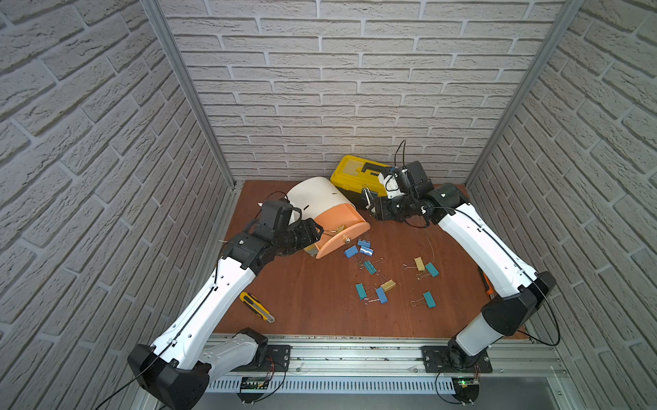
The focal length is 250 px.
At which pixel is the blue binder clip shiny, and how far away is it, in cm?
(367, 251), 97.5 cm
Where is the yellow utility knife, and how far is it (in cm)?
(255, 304), 84.5 cm
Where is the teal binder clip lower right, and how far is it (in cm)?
(427, 299), 87.1 cm
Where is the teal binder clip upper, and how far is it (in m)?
(370, 267), 0.940 m
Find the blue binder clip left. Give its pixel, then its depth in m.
(352, 250), 0.984 m
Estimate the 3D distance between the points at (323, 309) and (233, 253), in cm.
48.3
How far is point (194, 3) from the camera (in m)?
0.716
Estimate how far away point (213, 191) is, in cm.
110.3
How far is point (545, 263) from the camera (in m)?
0.804
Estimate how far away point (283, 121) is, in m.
1.014
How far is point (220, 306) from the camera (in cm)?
43.4
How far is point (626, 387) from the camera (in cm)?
58.4
